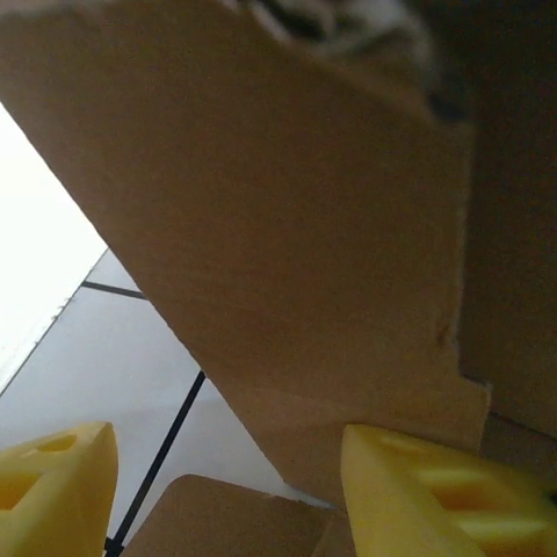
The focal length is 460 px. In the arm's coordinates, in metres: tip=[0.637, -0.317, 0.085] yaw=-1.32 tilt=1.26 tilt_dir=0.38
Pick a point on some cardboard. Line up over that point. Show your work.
Cardboard: at (203, 516)
Going straight down, the gripper lands at: (305, 536)
Gap right in the picture ~ -0.033 m
Gap up in the picture ~ 0.008 m
Picture right, in the arm's axes = (cos(yaw), sin(yaw)) = (cos(-1.32), sin(-1.32)) = (0.248, -0.969)
Picture up, in the arm's axes = (-sin(yaw), cos(yaw)) = (0.969, 0.248)
Move = gap right * picture right + gap up * picture up = -0.033 * (0.248, -0.969) + 0.008 * (0.969, 0.248) = (0.000, 0.034) m
Target = tip + move = (0.637, -0.317) + (0.000, 0.034) = (0.637, -0.283) m
Distance to move = sqrt(0.000**2 + 0.034**2) = 0.034 m
Lined up before moving (within 0.02 m)? 0.034 >= 0.02, so no
